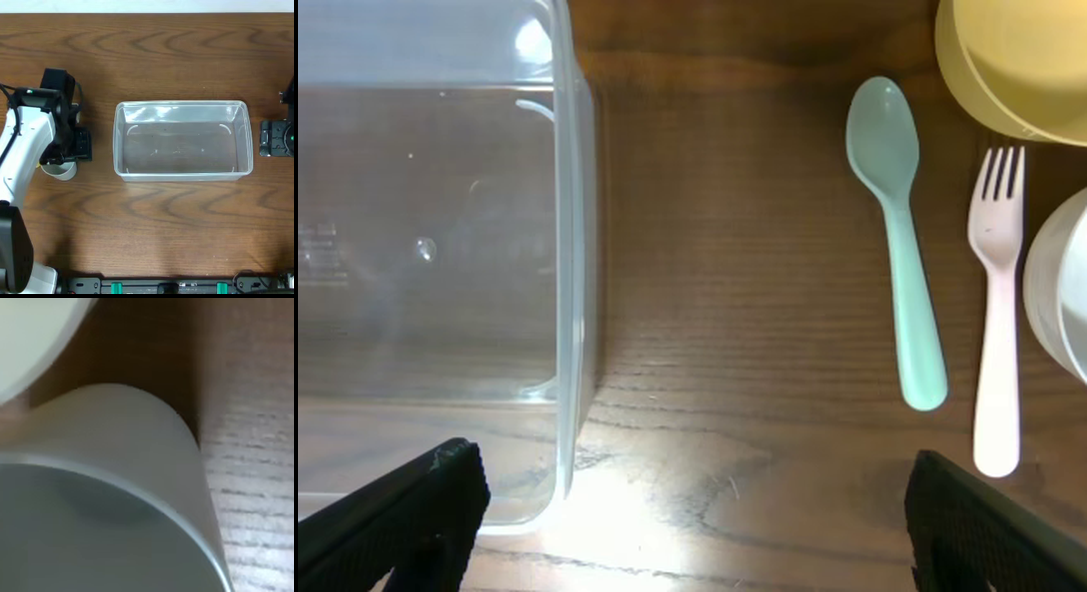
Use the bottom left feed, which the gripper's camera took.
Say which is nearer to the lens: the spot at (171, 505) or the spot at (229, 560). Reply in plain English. The spot at (171, 505) is in front.
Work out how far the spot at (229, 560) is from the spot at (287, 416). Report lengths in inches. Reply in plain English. approx 2.4 inches
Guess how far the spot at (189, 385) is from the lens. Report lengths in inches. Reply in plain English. Maybe 6.5 inches.
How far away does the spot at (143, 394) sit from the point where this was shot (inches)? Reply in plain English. Roughly 6.4 inches from the viewpoint.
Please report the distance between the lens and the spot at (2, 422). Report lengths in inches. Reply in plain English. I'd say 7.0 inches.
